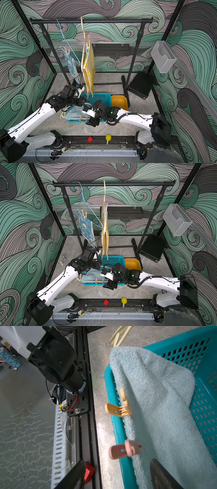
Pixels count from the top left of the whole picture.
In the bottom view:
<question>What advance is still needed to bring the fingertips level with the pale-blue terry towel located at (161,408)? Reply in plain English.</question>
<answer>The pale-blue terry towel located at (161,408) lies ahead of the gripper tips, along the gripper axis, by 11.1 cm.</answer>
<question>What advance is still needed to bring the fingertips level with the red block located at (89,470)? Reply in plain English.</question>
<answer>The red block located at (89,470) lies ahead of the gripper tips, along the gripper axis, by 6.7 cm.</answer>
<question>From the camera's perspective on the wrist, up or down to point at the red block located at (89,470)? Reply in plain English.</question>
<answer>To line up on the red block located at (89,470), the camera view shows the gripper should go down.</answer>
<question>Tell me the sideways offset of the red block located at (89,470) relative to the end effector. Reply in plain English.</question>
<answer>The horizontal offset in the image from the tool tip to the red block located at (89,470) is 5.8 cm left.</answer>
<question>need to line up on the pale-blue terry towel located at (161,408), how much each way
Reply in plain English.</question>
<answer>Lining up the fingers on the pale-blue terry towel located at (161,408) means moving them 9.0 cm right and 0.5 cm up.</answer>
